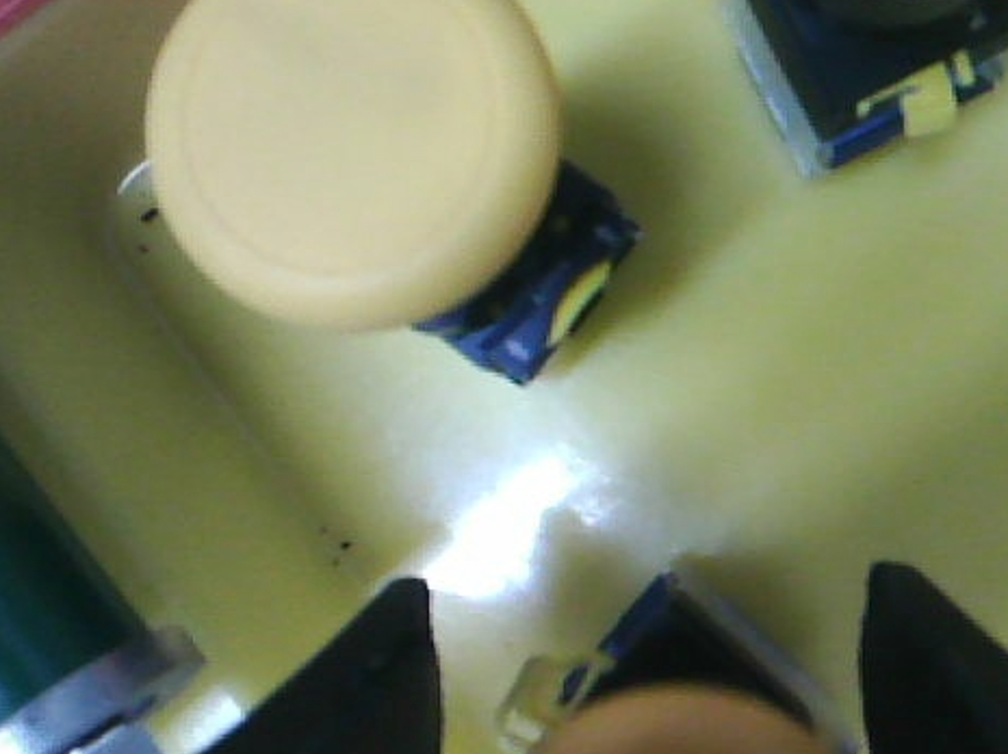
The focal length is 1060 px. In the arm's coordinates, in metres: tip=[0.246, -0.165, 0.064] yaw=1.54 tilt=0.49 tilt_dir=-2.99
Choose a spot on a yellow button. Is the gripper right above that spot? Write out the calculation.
Yellow button: at (356, 107)
Where the gripper would land: (673, 655)
Gap right in the picture ~ -0.026 m
Gap up in the picture ~ 0.053 m
Picture right, in the arm's axes = (cos(yaw), sin(yaw)) = (cos(1.54), sin(1.54)) = (0.031, 1.000)
Picture up, in the arm's axes = (-sin(yaw), cos(yaw)) = (-1.000, 0.031)
Move = gap right * picture right + gap up * picture up = -0.026 * (0.031, 1.000) + 0.053 * (-1.000, 0.031) = (-0.054, -0.024) m
Target = tip + move = (0.246, -0.165) + (-0.054, -0.024) = (0.192, -0.189) m
Distance to move = sqrt((-0.054)**2 + (-0.024)**2) = 0.059 m
Lined up (within 0.02 m)? 0.059 >= 0.02, so no
